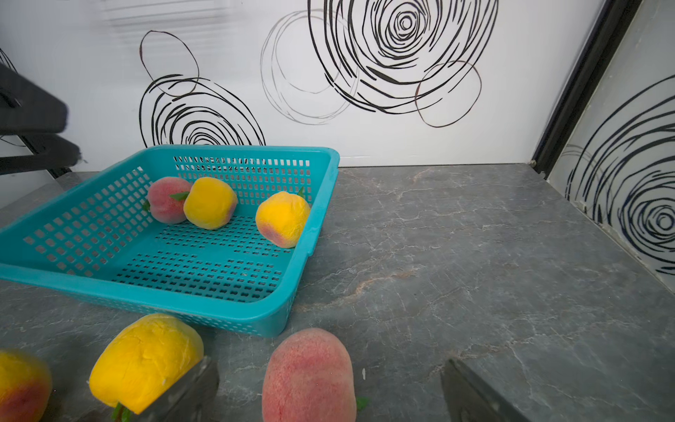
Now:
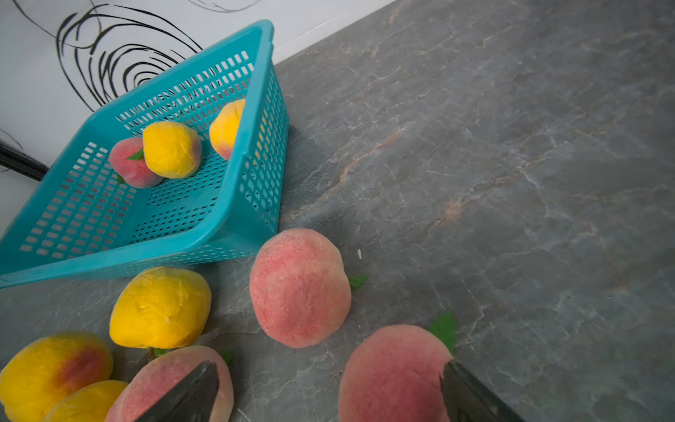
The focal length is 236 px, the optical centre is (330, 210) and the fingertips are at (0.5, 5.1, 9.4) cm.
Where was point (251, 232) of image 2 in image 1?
[279, 318]
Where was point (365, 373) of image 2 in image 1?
out of view
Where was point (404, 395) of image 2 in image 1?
out of view
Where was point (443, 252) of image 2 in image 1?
[442, 401]
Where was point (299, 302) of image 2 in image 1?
[319, 411]
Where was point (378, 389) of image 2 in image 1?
out of view
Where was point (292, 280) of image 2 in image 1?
[319, 385]
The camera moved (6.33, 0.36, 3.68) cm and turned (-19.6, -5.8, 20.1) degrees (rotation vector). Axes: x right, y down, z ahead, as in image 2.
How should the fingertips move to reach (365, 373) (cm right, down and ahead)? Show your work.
In image 1: out of view, so can't triangulate
Depth by eye ≈ 11.4 cm
Right of the camera ≈ 1.7 cm
Down from the camera ≈ 7.4 cm
Offset = (right, down, depth) - fingertips = (1.7, 7.4, 11.4) - (0.5, 5.1, 9.4) = (1.2, 2.3, 2.0) cm
If I closed now, would that point be between the fingertips? no
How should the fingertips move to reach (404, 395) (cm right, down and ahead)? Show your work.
In image 1: out of view, so can't triangulate
Depth by eye ≈ 10.1 cm
Right of the camera ≈ 3.2 cm
Down from the camera ≈ 7.4 cm
Offset = (right, down, depth) - fingertips = (3.2, 7.4, 10.1) - (0.5, 5.1, 9.4) = (2.7, 2.3, 0.7) cm
If I closed now, would that point be between the fingertips? no
